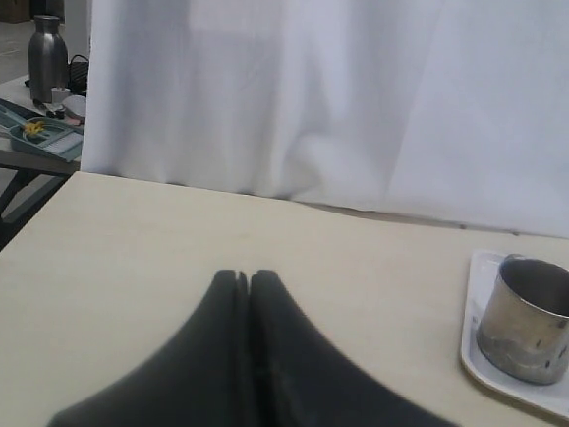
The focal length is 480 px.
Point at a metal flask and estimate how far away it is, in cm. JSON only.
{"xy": [48, 58], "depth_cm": 97.7}
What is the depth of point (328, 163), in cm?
66.5
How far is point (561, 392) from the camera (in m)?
0.42
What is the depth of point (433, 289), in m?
0.54
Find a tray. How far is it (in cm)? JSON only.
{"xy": [550, 397], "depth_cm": 41.4}
